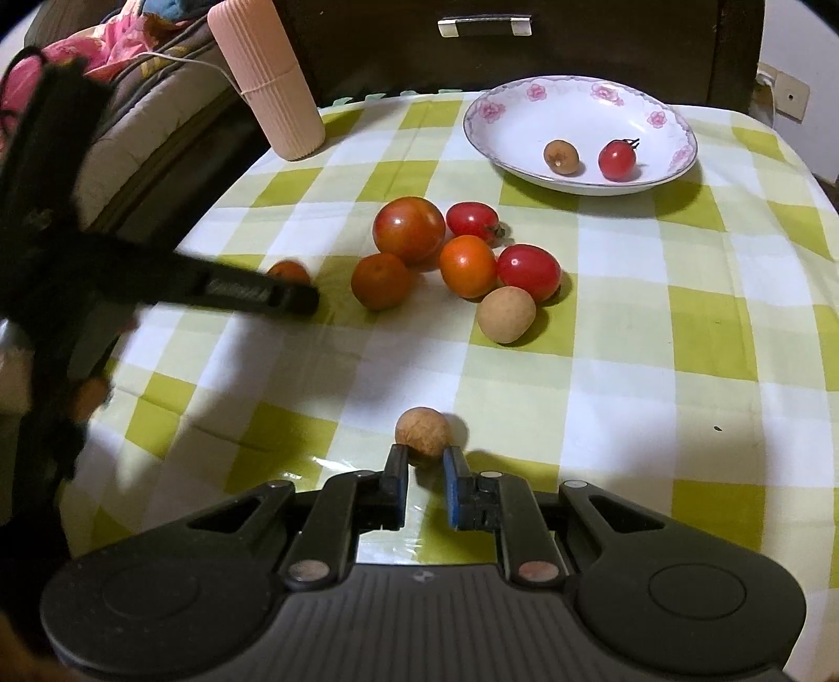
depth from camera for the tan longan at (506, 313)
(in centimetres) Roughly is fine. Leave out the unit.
19
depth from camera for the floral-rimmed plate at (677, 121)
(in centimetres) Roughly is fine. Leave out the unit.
22
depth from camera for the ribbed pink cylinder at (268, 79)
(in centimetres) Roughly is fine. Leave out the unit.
25
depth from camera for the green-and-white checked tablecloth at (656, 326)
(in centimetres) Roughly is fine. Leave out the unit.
19
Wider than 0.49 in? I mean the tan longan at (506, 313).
Yes
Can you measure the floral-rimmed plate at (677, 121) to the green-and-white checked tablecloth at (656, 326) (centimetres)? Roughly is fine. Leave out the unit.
19
